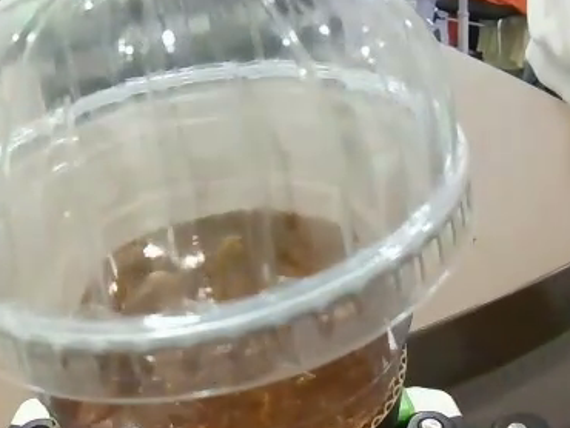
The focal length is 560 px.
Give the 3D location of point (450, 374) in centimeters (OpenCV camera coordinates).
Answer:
(7.3, 7.0, 23.1)

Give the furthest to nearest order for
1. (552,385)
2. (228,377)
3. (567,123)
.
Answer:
(567,123), (552,385), (228,377)

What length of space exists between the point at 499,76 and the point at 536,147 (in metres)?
0.15

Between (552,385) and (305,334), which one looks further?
(552,385)

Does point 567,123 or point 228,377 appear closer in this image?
point 228,377

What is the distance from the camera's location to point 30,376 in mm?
72

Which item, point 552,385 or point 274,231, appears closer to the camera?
point 274,231

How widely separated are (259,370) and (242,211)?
2.2 centimetres

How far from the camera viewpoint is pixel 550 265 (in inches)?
11.52

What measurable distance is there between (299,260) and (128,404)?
0.103ft

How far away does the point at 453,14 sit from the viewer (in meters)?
2.60

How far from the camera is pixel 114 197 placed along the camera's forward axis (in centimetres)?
7.5

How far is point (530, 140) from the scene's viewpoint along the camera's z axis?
0.41 m

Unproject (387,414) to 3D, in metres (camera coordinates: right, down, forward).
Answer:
(0.018, 0.035, 0.092)

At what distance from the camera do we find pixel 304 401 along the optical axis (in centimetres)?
8.2

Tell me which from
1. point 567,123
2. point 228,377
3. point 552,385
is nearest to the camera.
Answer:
point 228,377

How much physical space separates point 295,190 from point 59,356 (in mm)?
40

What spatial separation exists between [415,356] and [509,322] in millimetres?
49

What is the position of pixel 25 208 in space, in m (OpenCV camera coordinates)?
(-0.037, -0.001, 0.074)

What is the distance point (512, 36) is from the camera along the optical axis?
269.2 centimetres

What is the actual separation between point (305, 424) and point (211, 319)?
26 millimetres

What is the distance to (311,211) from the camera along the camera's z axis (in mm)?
78

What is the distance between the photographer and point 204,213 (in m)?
0.08
